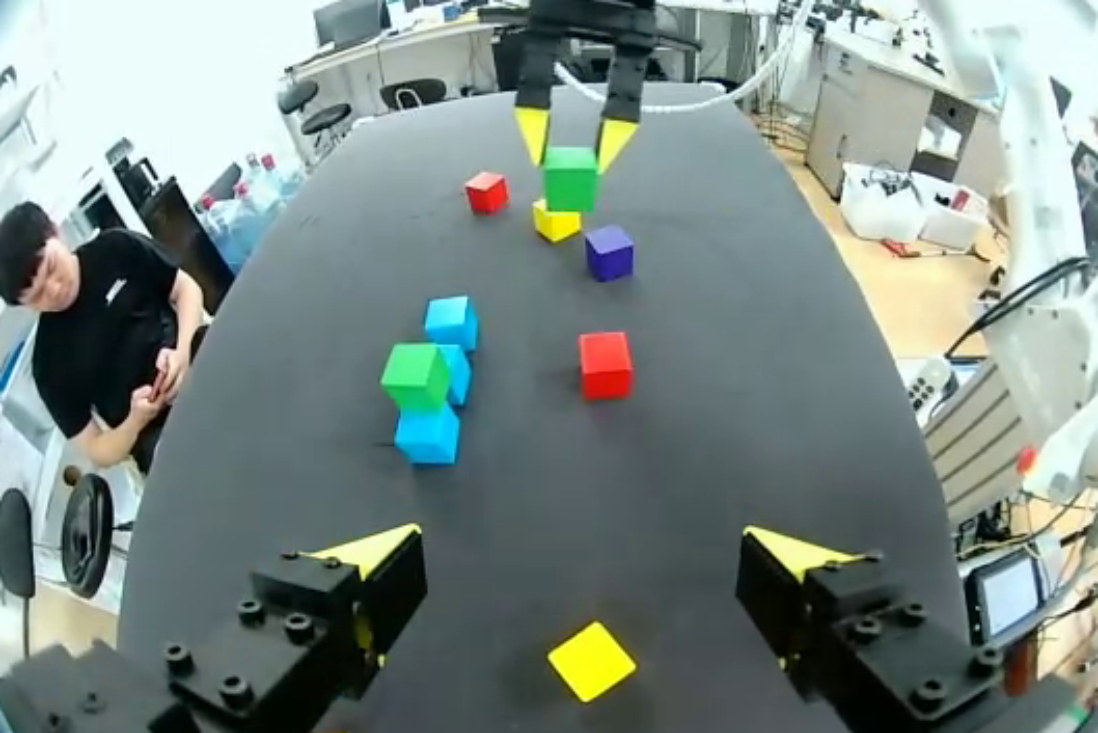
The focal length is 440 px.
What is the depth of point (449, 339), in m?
0.303
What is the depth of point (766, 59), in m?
1.920
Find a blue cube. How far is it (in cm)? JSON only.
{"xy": [451, 318], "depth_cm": 29.8}
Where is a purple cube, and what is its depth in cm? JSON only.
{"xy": [609, 246], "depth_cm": 33.2}
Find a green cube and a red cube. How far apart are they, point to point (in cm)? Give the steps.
Green cube: at (416, 381), depth ≈ 23.4 cm
Red cube: at (605, 354), depth ≈ 27.3 cm
Offset across the image ≈ 10.9 cm
Depth offset = 27.3 − 23.4 = 3.9 cm
Distance = √(offset across the image² + depth offset²) = √(10.9² + 3.9²) = 11.6 cm
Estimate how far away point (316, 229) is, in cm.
45.4
